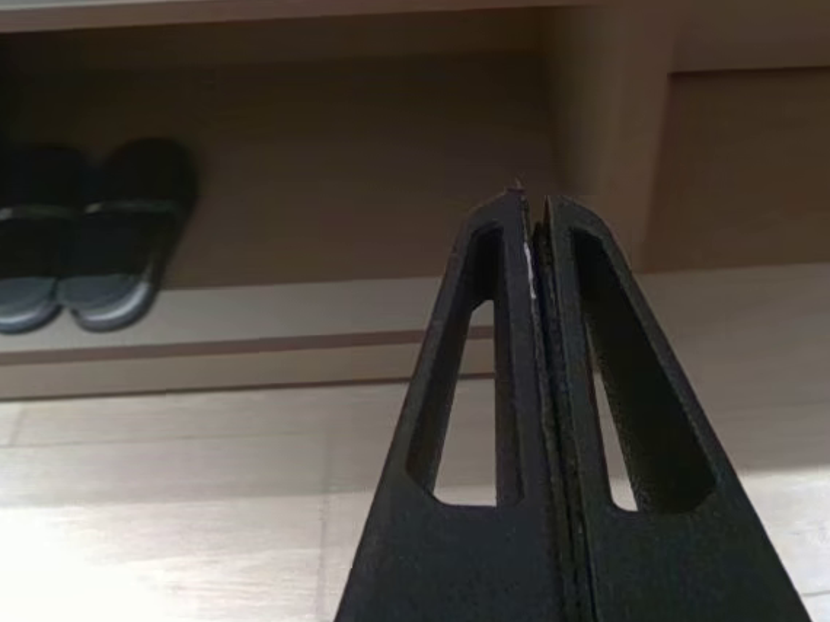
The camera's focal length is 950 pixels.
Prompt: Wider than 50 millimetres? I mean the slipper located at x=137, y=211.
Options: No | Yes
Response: Yes

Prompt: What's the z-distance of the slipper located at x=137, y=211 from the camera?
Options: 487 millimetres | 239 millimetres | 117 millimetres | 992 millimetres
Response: 992 millimetres

